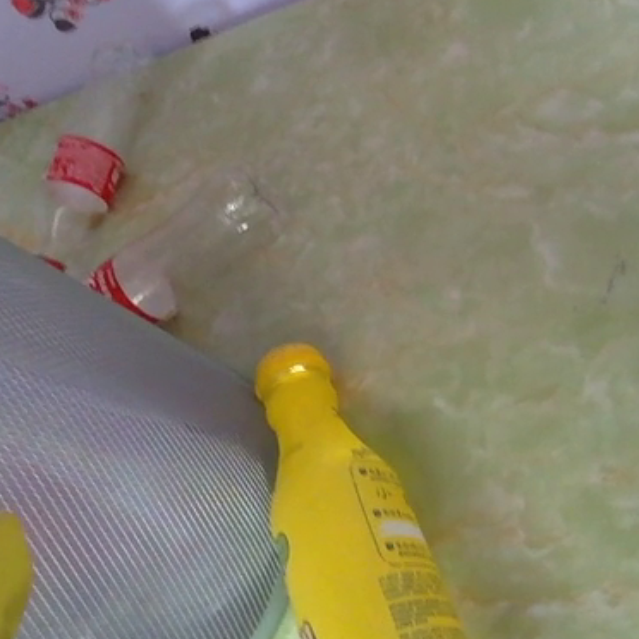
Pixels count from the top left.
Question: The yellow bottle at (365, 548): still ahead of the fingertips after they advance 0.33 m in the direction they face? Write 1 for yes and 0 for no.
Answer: 0

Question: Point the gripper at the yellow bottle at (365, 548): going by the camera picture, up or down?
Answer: Down

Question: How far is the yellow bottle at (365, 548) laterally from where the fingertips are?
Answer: Right: 0.006 m

